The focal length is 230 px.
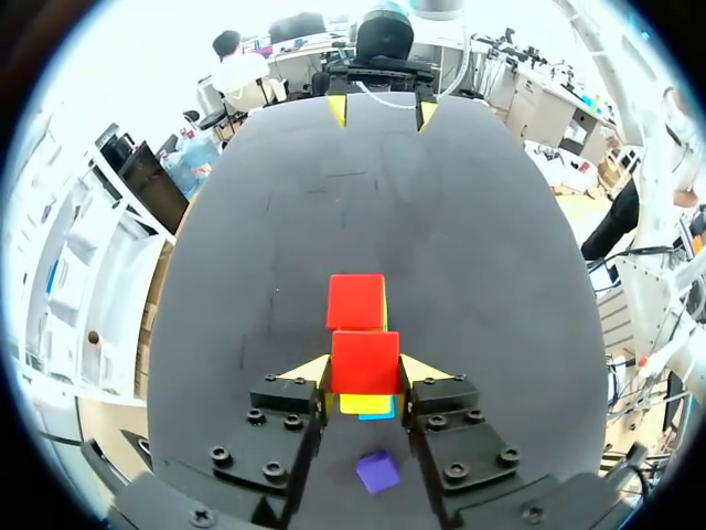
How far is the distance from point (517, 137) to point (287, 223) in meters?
2.053

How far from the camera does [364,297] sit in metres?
0.125

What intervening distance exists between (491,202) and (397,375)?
31.0 cm

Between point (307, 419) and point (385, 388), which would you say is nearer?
point (307, 419)

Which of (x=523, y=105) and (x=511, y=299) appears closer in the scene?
(x=511, y=299)

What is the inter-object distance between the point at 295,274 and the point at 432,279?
160 mm

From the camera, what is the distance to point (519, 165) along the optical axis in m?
0.347

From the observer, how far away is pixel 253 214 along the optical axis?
315mm

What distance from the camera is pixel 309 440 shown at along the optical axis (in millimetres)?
61

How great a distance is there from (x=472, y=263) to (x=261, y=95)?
6.569 feet

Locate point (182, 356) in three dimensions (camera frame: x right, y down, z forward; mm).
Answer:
(-238, 113, 220)

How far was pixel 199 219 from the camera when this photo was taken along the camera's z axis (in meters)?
0.324

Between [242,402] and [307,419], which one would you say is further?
[242,402]

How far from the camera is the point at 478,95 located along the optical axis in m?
1.648

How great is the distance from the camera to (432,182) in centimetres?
32.4

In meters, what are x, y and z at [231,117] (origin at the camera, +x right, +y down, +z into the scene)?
(-1.191, -1.366, 1.497)

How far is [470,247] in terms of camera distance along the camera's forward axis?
0.271 m

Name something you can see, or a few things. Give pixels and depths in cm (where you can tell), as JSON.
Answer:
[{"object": "purple cube", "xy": [377, 472]}, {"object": "red cube", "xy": [364, 358], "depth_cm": 10.3}, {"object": "yellow cube", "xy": [363, 405], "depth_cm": 12.3}, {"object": "blue cube", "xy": [387, 415]}, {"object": "table", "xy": [485, 277], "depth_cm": 25.2}]
